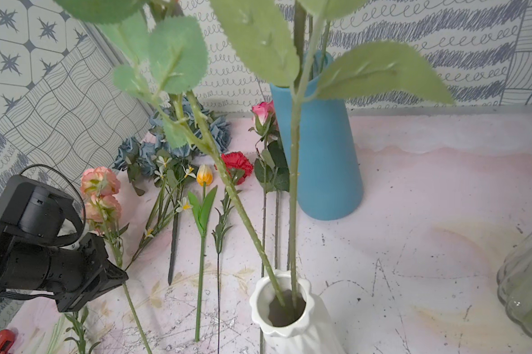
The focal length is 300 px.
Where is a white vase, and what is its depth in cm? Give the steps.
Pixel: (307, 342)
Opposite edges: (273, 348), (329, 314)
Span in the image = √((329 − 273)² + (348 − 314)²) = 66 px
Real span ≈ 5.2 cm
Distance from the camera = focal length × real span ÷ span in the image = 300 × 5.2 ÷ 66 = 23.6 cm
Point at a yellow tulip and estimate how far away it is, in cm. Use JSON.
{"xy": [205, 172], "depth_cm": 61.1}
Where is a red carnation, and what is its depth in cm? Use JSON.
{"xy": [235, 161], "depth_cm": 55.5}
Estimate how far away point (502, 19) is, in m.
0.393
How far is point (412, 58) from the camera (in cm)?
11.4
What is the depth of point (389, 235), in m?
0.415
